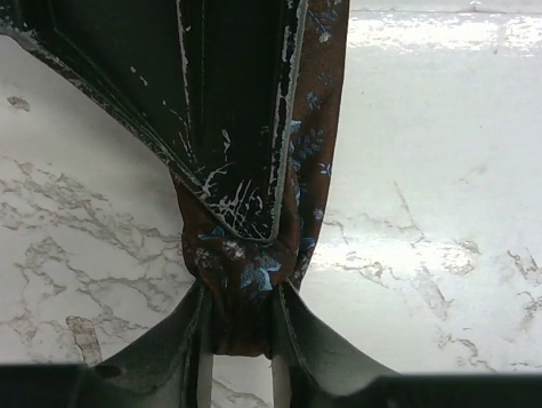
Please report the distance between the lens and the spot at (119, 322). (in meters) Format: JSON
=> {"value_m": 0.154}
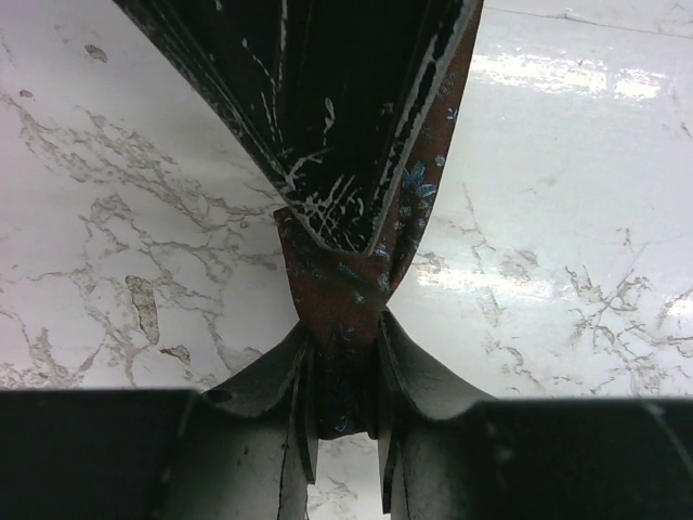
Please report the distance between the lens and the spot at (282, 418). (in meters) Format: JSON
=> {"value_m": 0.071}
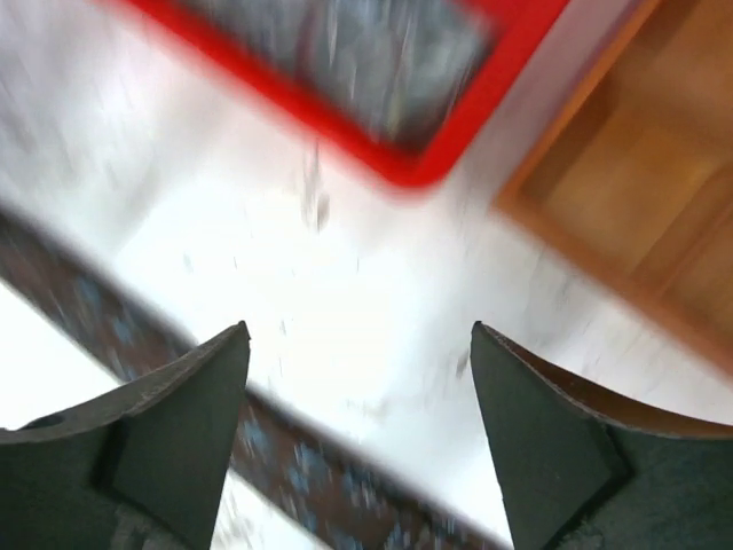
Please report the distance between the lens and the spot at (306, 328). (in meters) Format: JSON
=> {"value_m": 0.283}
